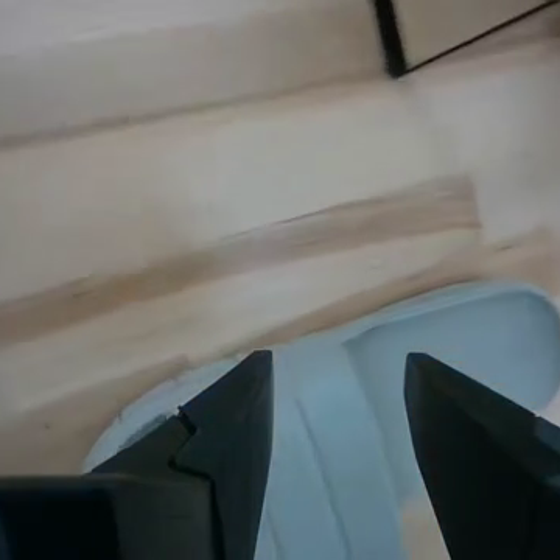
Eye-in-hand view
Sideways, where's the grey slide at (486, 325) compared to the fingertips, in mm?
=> Around 86 mm right.
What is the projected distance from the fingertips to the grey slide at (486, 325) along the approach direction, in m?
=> Approximately 0.137 m.
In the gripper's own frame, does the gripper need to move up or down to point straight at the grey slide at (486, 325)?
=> Shift down.
